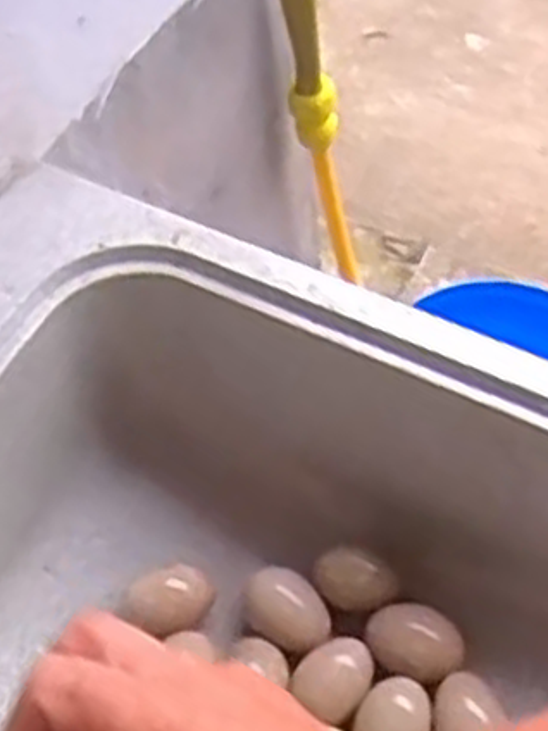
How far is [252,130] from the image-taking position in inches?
42.62

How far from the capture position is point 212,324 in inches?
29.70

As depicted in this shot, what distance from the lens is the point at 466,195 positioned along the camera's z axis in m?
2.001

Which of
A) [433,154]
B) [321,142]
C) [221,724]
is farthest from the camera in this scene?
[433,154]

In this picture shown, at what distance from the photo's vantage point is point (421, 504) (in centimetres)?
79.2

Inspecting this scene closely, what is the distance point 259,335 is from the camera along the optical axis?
2.428 ft

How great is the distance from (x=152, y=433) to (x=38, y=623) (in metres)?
0.150

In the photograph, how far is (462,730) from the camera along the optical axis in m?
0.742

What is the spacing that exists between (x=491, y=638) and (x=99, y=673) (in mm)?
515

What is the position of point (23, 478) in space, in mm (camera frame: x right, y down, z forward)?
(-169, 75, 809)

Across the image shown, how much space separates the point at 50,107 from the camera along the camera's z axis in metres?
0.811

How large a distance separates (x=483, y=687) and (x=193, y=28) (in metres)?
0.536

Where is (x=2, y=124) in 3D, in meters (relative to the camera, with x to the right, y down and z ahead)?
(-0.178, -0.158, 0.767)

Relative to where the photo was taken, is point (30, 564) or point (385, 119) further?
point (385, 119)

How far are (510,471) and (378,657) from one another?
0.504ft

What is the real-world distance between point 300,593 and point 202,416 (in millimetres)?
138

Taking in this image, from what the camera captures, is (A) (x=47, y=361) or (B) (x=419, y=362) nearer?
(B) (x=419, y=362)

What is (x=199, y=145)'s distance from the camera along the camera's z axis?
996 mm

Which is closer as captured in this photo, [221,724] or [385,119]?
[221,724]

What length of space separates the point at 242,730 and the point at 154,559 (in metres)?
0.487

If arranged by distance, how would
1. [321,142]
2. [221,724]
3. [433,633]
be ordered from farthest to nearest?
[321,142] > [433,633] > [221,724]

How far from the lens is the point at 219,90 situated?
3.273 feet

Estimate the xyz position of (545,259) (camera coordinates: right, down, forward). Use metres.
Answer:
(0.431, -0.169, 1.868)
